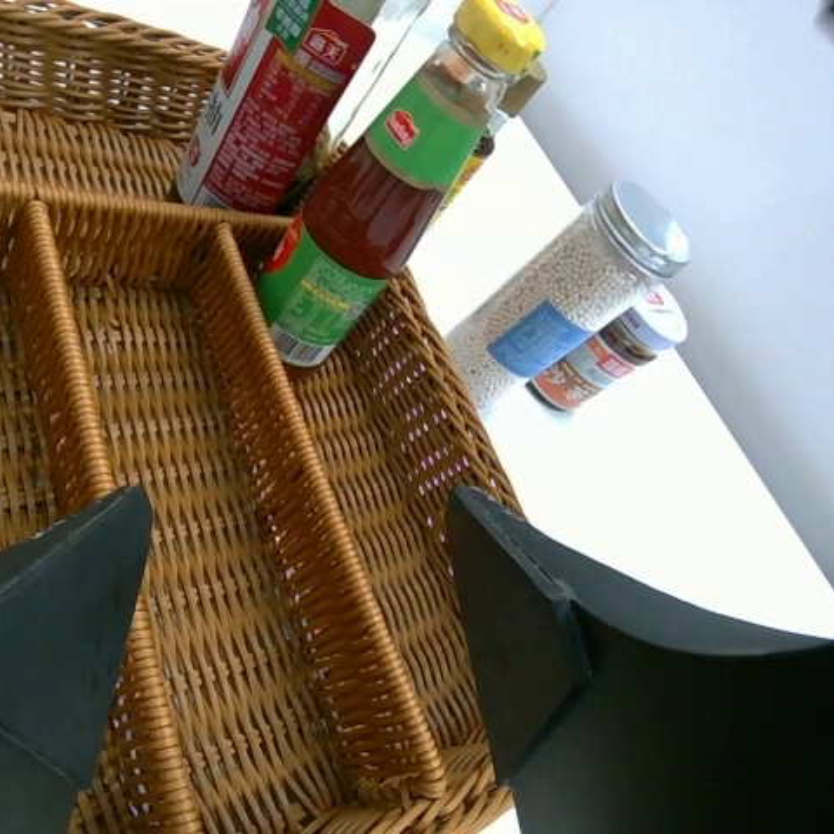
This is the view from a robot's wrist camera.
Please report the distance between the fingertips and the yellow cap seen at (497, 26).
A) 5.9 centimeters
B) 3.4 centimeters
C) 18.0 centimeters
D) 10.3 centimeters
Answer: C) 18.0 centimeters
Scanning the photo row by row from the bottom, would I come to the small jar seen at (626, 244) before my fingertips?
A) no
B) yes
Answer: A) no
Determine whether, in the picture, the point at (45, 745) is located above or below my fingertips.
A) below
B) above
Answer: A) below
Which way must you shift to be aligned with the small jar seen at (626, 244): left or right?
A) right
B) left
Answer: A) right
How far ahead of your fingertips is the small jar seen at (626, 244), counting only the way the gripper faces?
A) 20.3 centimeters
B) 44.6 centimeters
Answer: A) 20.3 centimeters
